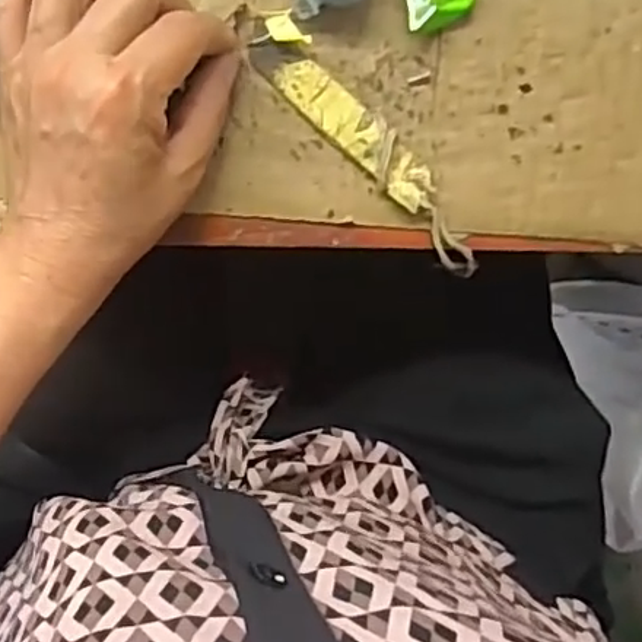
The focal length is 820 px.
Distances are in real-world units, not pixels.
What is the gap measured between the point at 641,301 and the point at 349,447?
0.303 meters

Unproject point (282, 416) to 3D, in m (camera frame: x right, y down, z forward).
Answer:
(-0.026, 0.058, 0.505)

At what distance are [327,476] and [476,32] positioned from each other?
209 mm

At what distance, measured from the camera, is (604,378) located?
25.31 inches

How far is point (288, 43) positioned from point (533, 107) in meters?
0.106

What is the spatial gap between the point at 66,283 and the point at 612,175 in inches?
9.05

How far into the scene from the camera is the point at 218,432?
40.6cm

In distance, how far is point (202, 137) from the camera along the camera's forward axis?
12.48 inches

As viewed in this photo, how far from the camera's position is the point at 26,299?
293 millimetres

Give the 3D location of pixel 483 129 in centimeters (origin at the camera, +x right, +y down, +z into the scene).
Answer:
(6.6, -8.1, 36.2)

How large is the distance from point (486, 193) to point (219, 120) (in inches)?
4.74

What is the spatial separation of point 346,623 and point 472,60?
0.776 ft

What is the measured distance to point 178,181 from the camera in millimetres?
310

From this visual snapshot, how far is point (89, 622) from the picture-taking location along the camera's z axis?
21.4cm

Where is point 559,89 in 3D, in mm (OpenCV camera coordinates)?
(96, -97, 362)

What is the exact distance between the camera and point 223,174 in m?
0.354

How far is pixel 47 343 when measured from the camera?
0.995ft

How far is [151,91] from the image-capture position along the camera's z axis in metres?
0.281
